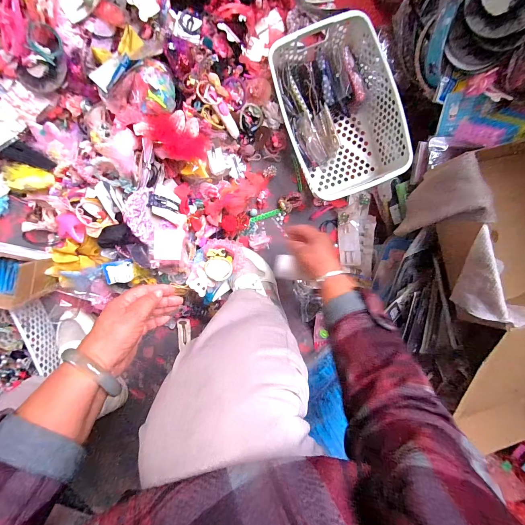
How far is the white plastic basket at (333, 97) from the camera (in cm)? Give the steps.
Opposite edges: (312, 24), (368, 189)
True size ~ 34.1 cm
Size in the image = sqrt((368 - 312)**2 + (189 - 24)**2) = 174 px
Focal length ~ 270 px
Depth = focal length * true size / size in the image = 270 * 34.1 / 174 = 52.9 cm
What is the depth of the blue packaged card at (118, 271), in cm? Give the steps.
Opposite edges: (101, 271), (134, 271)
True size ~ 5.7 cm
Size in the image = 134 - 101 = 33 px
Depth = focal length * true size / size in the image = 270 * 5.7 / 33 = 46.6 cm
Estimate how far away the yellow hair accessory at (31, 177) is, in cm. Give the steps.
Opposite edges: (1, 172), (55, 182)
True size ~ 10.4 cm
Size in the image = sqrt((55 - 1)**2 + (182 - 172)**2) = 55 px
Depth = focal length * true size / size in the image = 270 * 10.4 / 55 = 51.1 cm
